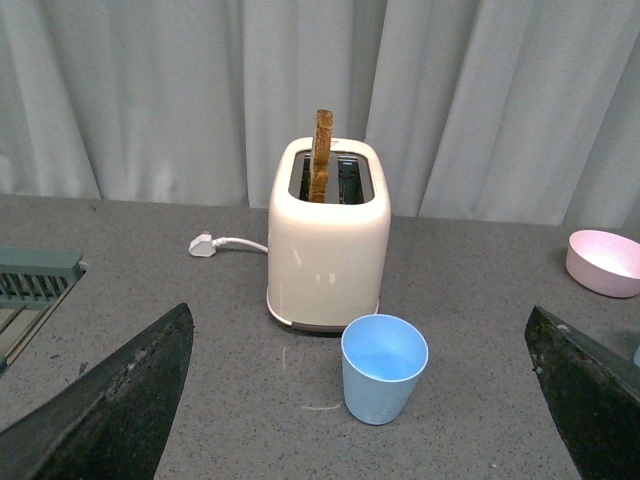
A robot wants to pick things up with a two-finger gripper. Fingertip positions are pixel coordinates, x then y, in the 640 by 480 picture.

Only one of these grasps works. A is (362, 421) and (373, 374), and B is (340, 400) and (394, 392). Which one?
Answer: A

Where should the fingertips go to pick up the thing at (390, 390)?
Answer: [[347, 414], [382, 378]]

